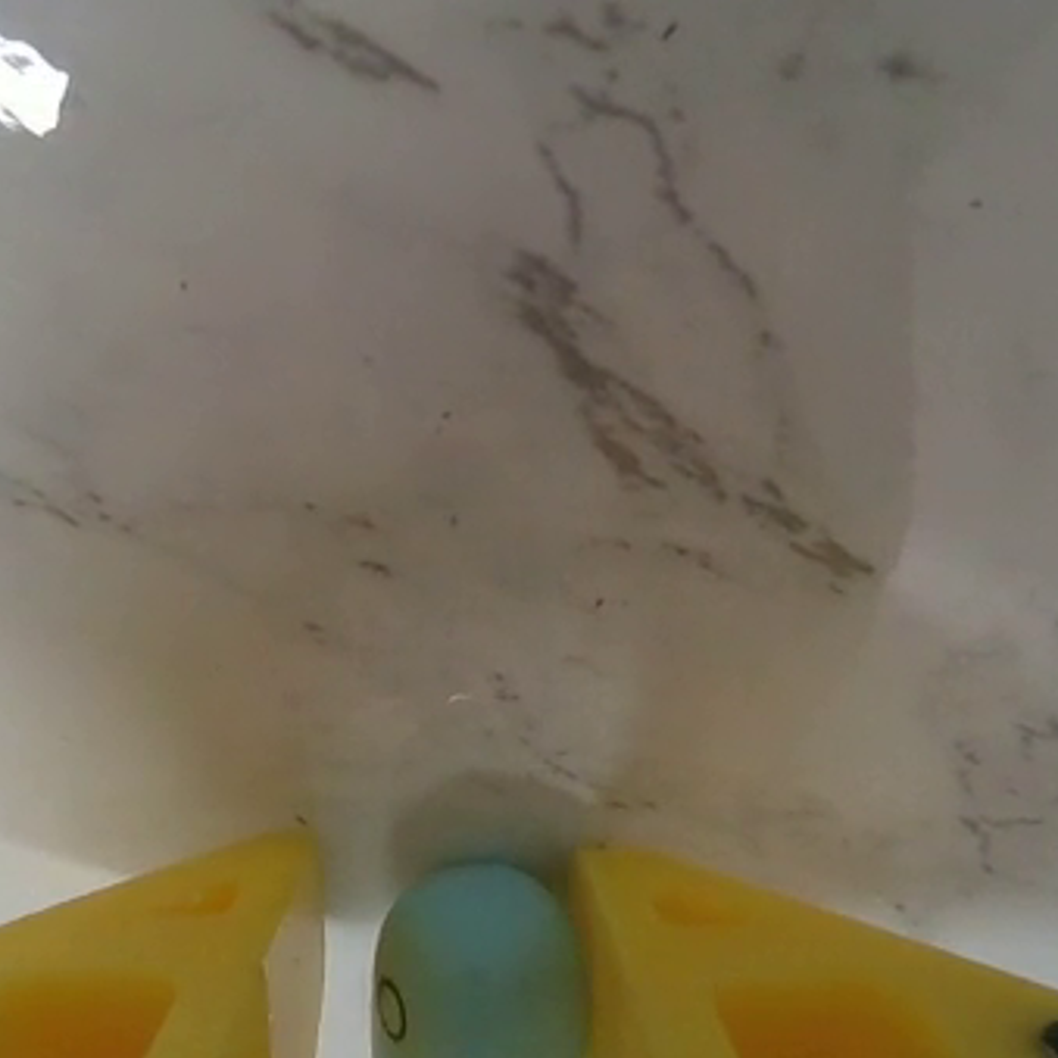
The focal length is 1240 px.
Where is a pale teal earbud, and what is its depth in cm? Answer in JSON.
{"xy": [479, 1025], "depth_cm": 8.1}
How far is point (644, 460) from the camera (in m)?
0.068
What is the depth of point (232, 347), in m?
0.064
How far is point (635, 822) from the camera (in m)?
0.088
